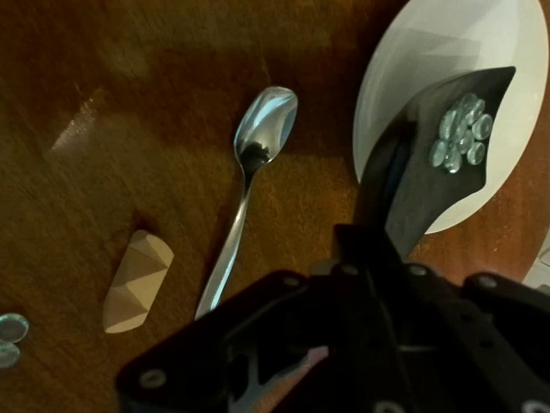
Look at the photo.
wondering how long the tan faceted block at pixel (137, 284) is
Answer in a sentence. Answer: The real-world length of the tan faceted block at pixel (137, 284) comes to approximately 2.9in.
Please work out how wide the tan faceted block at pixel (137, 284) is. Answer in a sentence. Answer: In reality, the tan faceted block at pixel (137, 284) is 1.2in wide.
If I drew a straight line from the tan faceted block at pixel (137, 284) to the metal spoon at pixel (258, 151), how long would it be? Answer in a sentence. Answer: The tan faceted block at pixel (137, 284) and the metal spoon at pixel (258, 151) sit about 4.8in from each other.
